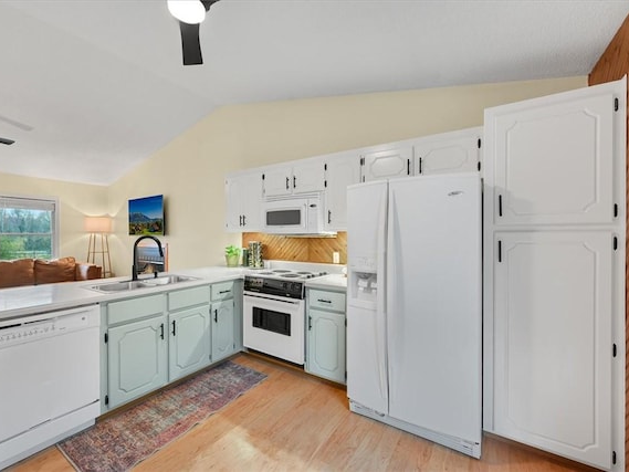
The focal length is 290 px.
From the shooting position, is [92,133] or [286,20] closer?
[286,20]

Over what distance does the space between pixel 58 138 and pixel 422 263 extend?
203 inches

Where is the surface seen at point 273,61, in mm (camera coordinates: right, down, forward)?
(-350, -1474, 2472)

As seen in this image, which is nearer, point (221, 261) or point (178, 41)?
point (178, 41)

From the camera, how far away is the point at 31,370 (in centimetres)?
165

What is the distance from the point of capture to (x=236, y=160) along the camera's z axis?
13.3 feet

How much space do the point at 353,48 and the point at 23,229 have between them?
21.1ft

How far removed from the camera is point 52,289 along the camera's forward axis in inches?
85.7

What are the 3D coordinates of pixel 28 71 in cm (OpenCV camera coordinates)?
(-287, -165, 283)

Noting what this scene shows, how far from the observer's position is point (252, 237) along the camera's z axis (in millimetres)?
3927

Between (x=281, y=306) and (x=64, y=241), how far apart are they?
542 centimetres

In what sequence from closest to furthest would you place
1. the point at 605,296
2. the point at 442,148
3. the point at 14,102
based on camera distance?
the point at 605,296 → the point at 442,148 → the point at 14,102

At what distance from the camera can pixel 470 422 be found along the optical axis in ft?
5.93

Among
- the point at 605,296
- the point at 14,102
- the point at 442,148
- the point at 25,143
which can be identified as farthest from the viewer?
the point at 25,143

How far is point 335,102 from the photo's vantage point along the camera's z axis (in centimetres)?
328

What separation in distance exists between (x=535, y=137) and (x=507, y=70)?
808 mm

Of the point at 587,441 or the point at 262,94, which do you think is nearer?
the point at 587,441

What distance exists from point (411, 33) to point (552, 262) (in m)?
1.62

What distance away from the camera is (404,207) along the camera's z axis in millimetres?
1991

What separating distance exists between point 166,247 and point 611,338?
17.3ft

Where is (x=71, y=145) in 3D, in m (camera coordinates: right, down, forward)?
(-3.72, -1.38, 4.34)

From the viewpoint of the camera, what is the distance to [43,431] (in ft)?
5.61

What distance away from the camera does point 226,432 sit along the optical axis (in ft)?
6.52
